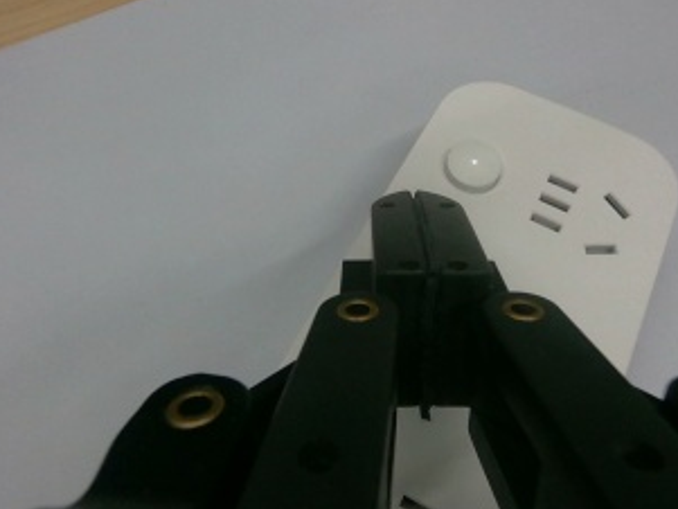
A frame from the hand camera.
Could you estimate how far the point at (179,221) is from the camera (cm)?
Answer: 16 centimeters, roughly.
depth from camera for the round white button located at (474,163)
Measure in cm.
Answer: Looks like 13 centimeters.
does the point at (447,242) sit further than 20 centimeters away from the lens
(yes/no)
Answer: No.
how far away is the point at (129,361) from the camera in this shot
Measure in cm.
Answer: Approximately 14 centimeters.
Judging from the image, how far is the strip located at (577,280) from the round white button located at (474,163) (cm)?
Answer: Straight line: 4 centimeters.
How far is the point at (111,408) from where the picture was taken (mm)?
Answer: 136 millimeters or so.
